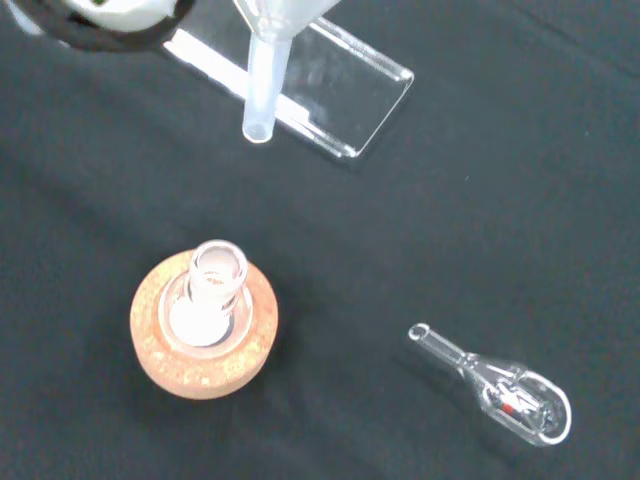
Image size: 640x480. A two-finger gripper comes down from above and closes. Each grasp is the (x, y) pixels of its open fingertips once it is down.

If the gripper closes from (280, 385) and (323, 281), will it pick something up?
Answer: No

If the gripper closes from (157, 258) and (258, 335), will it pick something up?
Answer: Yes

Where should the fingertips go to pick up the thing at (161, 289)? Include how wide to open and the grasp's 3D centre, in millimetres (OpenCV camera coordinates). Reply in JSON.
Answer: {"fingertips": [[160, 247], [285, 289]], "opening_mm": 68, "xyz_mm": [-52, 15, 321]}

